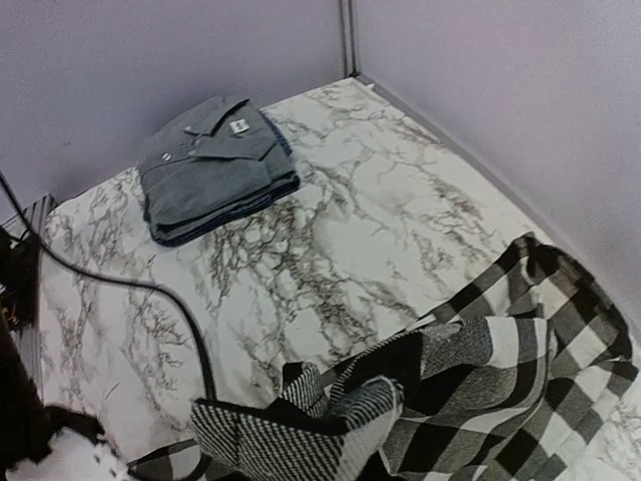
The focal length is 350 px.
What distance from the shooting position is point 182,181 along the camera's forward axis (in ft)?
1.477

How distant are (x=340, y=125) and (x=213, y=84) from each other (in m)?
0.272

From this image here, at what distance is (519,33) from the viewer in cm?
32.1

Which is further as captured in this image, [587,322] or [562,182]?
[562,182]

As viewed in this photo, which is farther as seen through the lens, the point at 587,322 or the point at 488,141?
the point at 488,141

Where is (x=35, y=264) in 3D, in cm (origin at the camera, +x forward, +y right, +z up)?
(46.7, -48.2, -4.6)

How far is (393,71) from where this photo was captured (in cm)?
61.3

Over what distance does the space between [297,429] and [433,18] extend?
0.568 m

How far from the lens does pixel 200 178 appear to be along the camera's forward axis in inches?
17.86

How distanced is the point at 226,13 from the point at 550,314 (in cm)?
68.7

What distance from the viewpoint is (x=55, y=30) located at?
1.286 ft

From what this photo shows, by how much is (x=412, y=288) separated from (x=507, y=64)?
31.9cm

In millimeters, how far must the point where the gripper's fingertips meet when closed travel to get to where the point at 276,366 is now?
264

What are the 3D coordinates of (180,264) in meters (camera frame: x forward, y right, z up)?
(0.437, -0.175, -0.035)

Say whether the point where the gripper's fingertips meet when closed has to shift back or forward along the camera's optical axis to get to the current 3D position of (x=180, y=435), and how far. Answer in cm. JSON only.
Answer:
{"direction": "forward", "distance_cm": 20.7}

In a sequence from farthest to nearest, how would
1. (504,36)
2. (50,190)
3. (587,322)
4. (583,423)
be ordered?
(50,190) → (504,36) → (587,322) → (583,423)

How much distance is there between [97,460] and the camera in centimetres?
15.3

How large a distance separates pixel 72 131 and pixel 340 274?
1.854ft

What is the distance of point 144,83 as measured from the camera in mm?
550

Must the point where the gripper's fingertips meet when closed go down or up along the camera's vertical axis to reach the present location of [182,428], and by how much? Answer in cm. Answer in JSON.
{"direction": "down", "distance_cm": 14.7}

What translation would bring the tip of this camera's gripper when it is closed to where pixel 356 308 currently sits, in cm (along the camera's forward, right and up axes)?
(28.0, 4.7, -2.6)

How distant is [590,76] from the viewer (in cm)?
26.3

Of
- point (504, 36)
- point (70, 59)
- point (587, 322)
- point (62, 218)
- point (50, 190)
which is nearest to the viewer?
point (587, 322)

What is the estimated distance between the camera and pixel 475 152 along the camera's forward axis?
1.660ft

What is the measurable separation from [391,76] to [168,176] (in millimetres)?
460

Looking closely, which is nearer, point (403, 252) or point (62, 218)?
point (403, 252)

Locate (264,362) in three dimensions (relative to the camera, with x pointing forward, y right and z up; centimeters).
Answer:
(34.6, -5.0, -13.1)
